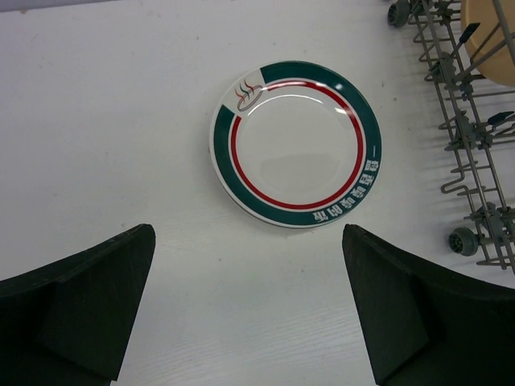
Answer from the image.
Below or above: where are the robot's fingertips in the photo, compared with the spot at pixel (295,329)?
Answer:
Above
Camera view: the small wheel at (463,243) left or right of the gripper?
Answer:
Right
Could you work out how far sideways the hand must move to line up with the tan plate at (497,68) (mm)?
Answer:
Right 279 mm
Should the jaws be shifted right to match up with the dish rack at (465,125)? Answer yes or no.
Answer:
Yes
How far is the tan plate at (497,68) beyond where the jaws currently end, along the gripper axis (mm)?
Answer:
Approximately 257 mm
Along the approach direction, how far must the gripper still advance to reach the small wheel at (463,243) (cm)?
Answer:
Approximately 10.9 cm
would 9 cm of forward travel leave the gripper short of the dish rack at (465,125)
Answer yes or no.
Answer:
Yes
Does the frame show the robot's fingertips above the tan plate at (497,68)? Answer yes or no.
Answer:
No
